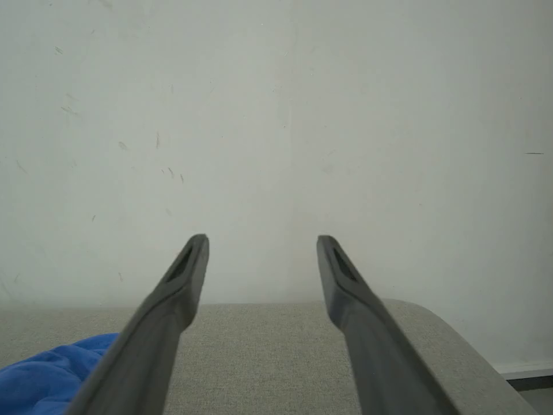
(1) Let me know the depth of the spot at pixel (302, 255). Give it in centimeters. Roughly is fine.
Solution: Somewhere near 56 cm.
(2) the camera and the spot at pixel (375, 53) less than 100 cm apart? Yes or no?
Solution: Yes
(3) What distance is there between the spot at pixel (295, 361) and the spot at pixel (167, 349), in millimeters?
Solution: About 310 mm.
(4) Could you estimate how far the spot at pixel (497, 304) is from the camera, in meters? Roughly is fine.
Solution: The spot at pixel (497, 304) sits about 0.60 m away.
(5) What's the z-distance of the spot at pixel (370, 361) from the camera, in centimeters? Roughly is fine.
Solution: 7 cm or so.
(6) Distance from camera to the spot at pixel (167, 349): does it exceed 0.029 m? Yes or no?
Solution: Yes
